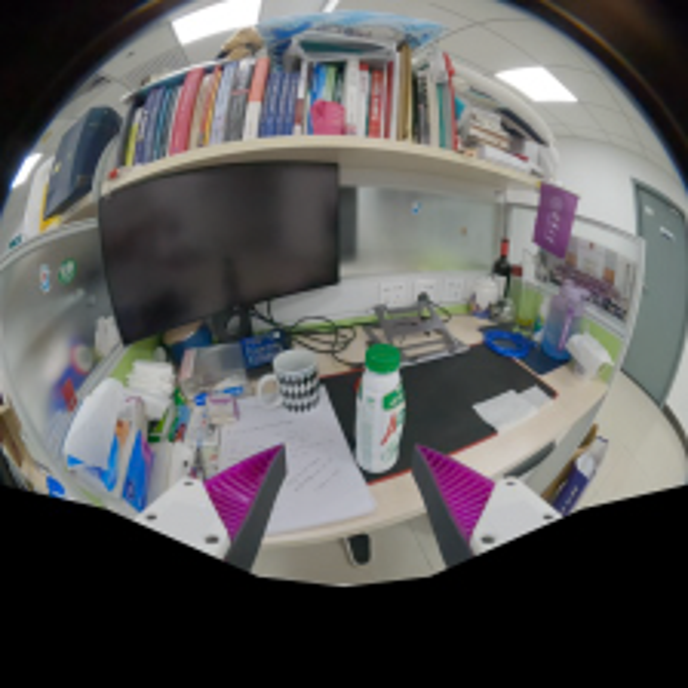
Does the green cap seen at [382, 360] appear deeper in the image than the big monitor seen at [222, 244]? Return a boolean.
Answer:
false
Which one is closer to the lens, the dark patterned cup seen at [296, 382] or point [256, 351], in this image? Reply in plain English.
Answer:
The dark patterned cup seen at [296, 382] and point [256, 351] differ in depth, and the closer of them is the dark patterned cup seen at [296, 382].
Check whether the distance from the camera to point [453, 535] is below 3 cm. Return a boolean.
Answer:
false
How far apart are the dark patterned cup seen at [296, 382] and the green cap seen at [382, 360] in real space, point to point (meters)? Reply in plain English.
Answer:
The segment joining the dark patterned cup seen at [296, 382] and the green cap seen at [382, 360] has a length of 0.199 m.
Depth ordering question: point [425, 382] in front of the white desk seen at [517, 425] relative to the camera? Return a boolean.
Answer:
false
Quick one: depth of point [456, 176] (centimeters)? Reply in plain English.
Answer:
Point [456, 176] appears at a camera distance of 64.7 cm.
